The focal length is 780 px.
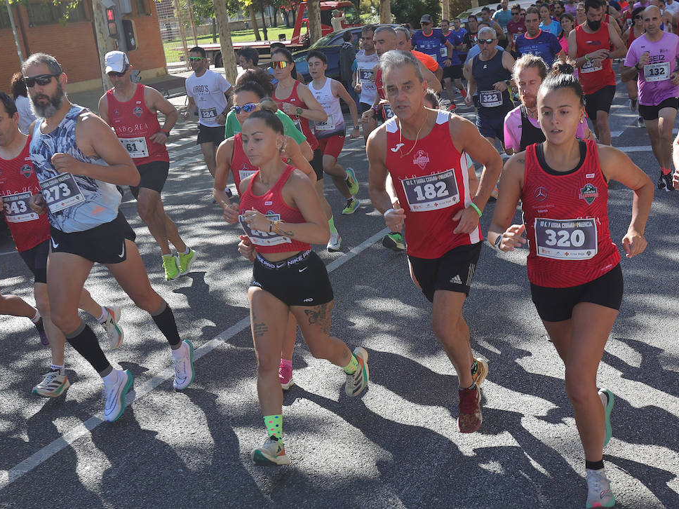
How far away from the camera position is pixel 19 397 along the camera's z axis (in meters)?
5.05

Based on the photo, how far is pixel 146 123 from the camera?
716 cm

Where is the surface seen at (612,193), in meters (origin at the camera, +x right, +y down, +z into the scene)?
(2.98, -0.66, 8.46)

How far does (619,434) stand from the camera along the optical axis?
3846mm

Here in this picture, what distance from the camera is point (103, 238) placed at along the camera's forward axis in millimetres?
4529

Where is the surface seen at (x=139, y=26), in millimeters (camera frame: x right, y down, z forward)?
(-7940, -9061, 31134)

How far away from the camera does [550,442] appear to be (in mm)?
3849

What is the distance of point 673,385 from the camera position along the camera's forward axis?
4280 mm

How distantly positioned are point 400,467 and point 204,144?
22.2 ft

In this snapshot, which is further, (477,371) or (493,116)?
(493,116)

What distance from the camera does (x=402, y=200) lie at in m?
4.07

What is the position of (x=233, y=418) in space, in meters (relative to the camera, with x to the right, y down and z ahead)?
(-0.61, 0.94, 4.45)

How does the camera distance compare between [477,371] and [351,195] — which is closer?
[477,371]

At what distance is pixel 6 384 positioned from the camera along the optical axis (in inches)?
208

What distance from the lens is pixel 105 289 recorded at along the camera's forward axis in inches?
279

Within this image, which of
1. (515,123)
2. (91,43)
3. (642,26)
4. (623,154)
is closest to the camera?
(623,154)

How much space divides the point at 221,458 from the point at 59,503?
31.3 inches

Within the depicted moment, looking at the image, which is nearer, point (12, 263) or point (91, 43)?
point (12, 263)

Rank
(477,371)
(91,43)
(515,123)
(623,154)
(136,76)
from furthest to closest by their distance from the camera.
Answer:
1. (91,43)
2. (136,76)
3. (515,123)
4. (477,371)
5. (623,154)

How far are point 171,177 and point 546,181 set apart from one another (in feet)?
31.6

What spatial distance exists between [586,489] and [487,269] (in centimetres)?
326

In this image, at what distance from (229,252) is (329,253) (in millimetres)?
1093

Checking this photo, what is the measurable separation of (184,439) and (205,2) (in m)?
48.7
